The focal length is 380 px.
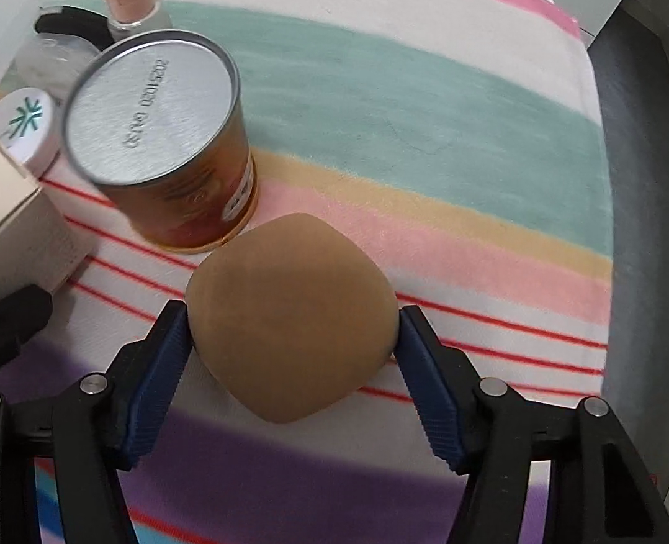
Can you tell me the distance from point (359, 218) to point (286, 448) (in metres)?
0.091

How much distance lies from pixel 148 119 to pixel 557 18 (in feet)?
0.913

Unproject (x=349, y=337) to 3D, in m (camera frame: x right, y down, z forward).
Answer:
(0.005, 0.019, 0.111)

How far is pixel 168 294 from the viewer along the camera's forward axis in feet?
0.439

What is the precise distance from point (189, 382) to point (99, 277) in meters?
0.055

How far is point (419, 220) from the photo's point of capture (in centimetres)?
15.1

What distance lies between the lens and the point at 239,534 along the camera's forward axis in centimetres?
11.7

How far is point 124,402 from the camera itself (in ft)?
0.231

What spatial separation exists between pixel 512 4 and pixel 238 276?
0.817 feet

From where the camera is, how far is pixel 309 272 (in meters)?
0.116

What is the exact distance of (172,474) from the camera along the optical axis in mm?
120

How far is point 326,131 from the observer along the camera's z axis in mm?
155

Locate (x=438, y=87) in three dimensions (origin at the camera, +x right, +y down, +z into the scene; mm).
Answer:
(53, -88, 167)

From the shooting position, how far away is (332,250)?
0.119 meters

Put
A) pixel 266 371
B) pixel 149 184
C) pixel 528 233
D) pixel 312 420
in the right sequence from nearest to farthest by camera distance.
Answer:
pixel 149 184, pixel 266 371, pixel 312 420, pixel 528 233

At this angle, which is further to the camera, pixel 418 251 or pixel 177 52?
pixel 418 251

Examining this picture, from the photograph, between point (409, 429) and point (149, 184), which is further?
point (409, 429)

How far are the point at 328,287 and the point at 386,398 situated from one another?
52mm

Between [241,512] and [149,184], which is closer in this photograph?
[149,184]

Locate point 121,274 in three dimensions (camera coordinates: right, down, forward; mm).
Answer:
(-82, 3, 133)

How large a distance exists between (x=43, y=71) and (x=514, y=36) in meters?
0.265

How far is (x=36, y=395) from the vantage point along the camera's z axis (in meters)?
0.117

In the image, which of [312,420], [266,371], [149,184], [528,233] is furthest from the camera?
[528,233]
